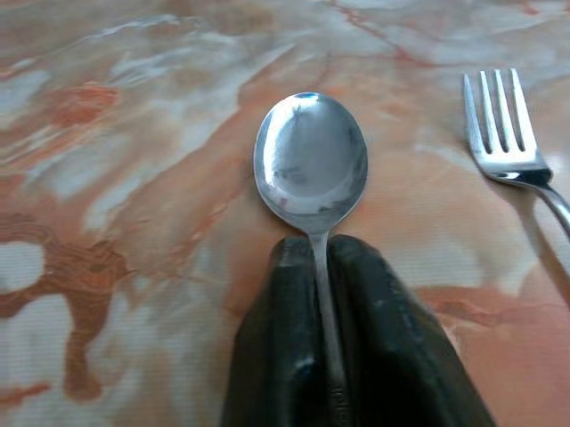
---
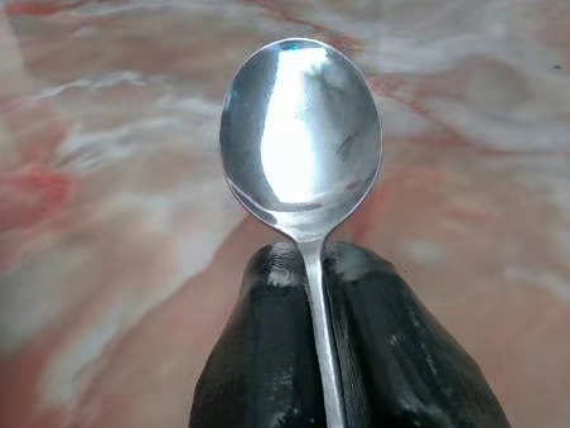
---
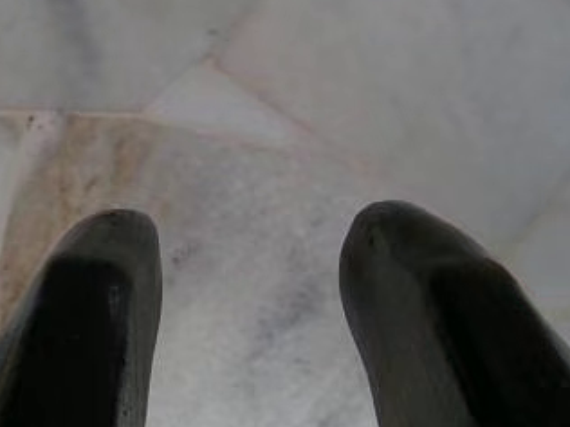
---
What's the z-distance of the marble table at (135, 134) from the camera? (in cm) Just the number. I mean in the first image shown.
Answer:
17.0
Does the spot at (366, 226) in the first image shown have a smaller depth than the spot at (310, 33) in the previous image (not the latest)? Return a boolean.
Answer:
True
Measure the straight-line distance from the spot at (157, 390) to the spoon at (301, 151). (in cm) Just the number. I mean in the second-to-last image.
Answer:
6.9
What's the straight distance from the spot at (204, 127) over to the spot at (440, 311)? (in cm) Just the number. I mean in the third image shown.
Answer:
64.7
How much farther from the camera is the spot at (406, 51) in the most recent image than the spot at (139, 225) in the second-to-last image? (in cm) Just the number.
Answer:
50.7
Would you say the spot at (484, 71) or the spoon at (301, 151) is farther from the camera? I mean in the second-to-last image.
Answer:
spot at (484, 71)
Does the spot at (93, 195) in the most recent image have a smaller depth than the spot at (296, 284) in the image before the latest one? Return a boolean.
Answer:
False
